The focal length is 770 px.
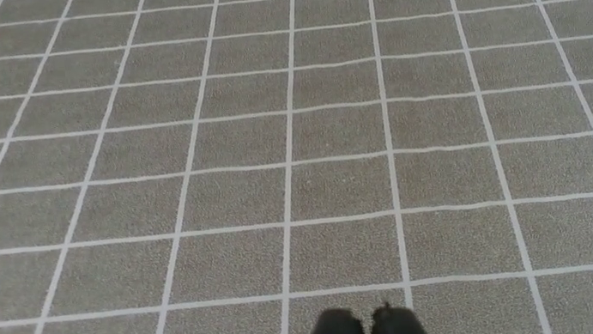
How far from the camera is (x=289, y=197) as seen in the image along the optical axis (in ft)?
1.146

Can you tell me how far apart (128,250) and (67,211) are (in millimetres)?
42

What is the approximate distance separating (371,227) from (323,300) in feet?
0.141

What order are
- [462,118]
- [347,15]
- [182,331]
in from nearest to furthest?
[182,331], [462,118], [347,15]

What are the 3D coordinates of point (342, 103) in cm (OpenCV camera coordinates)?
(2.4, -3.3, 39.7)

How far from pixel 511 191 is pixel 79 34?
28.0 cm

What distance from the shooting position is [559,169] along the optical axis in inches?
13.47

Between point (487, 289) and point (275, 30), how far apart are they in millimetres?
223

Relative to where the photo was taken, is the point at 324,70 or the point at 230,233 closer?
the point at 230,233

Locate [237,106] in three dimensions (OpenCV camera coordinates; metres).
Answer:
(-0.031, -0.032, 0.406)

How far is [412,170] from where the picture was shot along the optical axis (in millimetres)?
353

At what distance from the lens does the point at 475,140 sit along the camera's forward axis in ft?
1.194

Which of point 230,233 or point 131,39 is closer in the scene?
point 230,233

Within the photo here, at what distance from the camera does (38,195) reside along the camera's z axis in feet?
1.210

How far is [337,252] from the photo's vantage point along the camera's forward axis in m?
0.321

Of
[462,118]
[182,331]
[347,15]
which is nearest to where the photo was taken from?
[182,331]

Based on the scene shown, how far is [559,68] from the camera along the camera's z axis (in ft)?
1.310

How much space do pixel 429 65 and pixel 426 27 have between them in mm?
38

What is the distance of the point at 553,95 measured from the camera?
0.383 metres

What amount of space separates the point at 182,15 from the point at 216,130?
0.394 ft

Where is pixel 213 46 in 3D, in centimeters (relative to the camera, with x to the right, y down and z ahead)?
(-4.8, -6.9, 45.2)

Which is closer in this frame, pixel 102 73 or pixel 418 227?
pixel 418 227

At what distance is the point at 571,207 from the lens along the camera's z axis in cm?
32.4
